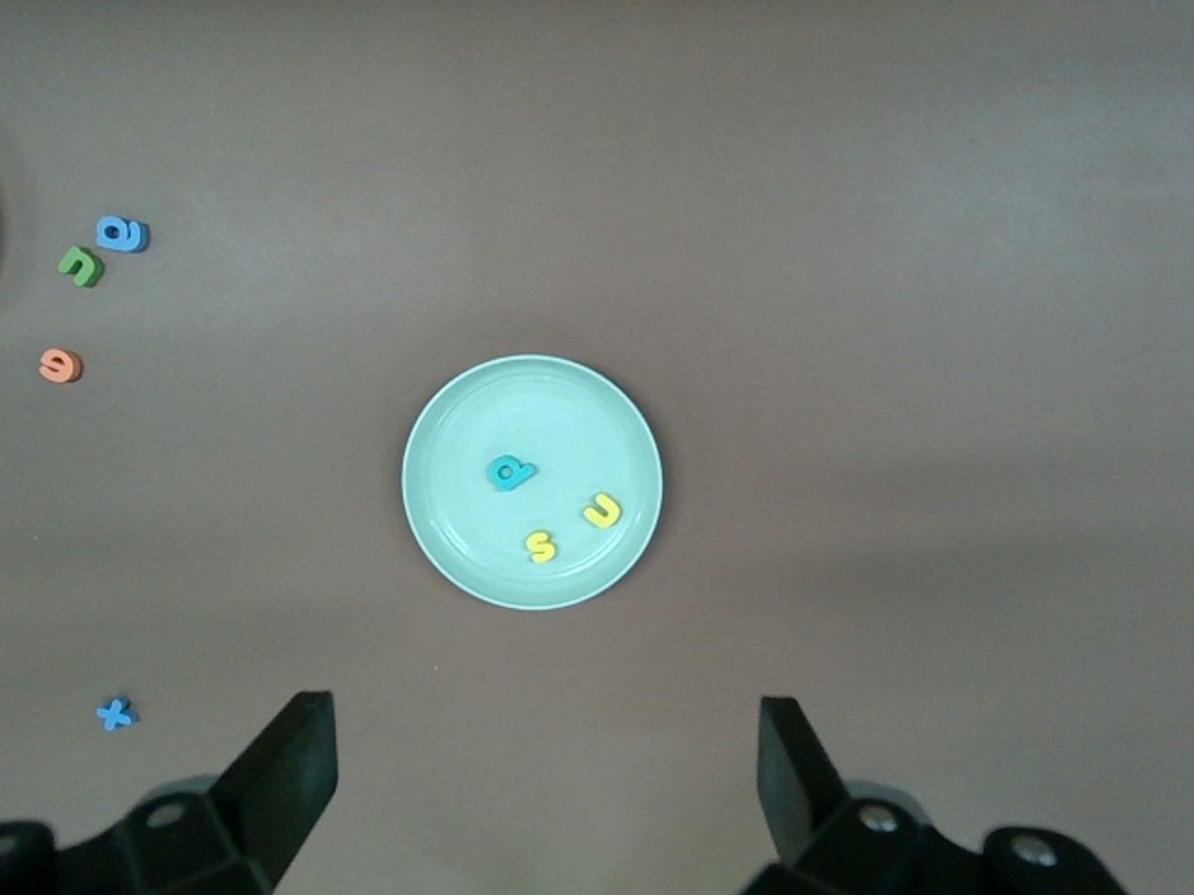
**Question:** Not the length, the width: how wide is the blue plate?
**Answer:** 0.198 m

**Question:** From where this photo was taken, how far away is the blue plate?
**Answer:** 0.569 m

